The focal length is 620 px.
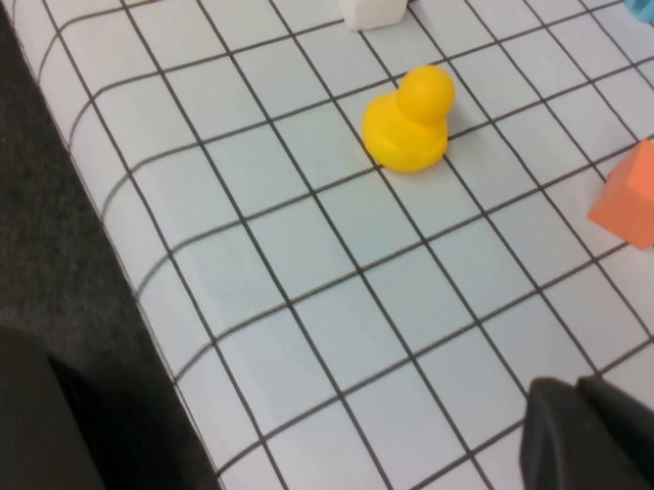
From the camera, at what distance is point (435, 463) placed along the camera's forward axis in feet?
1.085

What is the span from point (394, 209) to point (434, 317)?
0.074 metres

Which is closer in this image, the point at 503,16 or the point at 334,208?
the point at 334,208

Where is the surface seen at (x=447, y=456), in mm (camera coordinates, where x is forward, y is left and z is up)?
(334, -69, -110)

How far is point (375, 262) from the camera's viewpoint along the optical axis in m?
0.374

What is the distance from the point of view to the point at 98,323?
1155mm

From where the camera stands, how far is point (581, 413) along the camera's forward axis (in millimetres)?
96

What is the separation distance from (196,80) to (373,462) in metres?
0.260

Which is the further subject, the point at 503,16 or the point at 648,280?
the point at 503,16

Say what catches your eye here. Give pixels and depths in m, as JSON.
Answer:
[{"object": "yellow duck", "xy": [411, 120], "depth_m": 0.380}, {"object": "orange cube", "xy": [632, 197], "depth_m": 0.381}]

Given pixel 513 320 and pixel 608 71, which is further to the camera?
pixel 608 71

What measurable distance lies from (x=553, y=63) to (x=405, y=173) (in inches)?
6.60

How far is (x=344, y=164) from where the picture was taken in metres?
0.400

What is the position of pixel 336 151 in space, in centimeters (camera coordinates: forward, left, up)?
(40.3, -1.2, 6.7)

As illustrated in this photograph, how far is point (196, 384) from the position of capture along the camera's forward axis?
1.094 ft

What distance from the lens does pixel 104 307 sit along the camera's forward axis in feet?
3.825

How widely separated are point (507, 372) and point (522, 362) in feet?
0.039

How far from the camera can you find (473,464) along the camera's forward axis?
0.334 m
